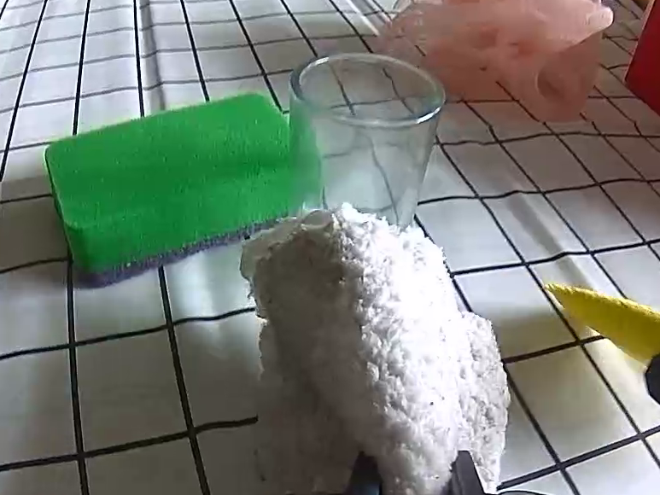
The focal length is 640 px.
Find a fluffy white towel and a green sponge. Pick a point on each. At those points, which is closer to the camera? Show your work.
Fluffy white towel: pixel (386, 352), depth: about 12.7 cm
Green sponge: pixel (172, 181), depth: about 22.5 cm
Compare the depths: 12.7 < 22.5
Closer to the camera: fluffy white towel
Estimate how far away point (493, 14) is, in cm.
32.2
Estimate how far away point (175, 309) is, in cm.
22.3
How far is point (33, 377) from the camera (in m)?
0.19
